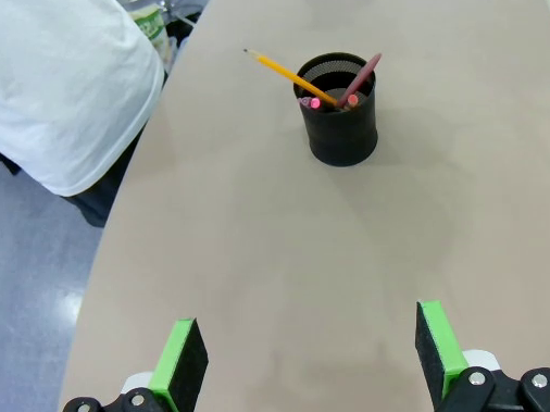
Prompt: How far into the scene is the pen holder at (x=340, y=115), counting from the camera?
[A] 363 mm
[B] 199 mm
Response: A

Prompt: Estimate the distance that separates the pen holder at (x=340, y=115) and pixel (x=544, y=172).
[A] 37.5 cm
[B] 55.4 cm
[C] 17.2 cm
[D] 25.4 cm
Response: D

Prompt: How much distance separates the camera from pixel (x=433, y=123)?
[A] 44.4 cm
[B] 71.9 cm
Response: A

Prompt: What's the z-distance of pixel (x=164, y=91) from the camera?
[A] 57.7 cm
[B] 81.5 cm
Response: A

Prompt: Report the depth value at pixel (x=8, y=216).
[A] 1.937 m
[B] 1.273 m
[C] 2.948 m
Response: A

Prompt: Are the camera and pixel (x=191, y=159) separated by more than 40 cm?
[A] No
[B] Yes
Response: B

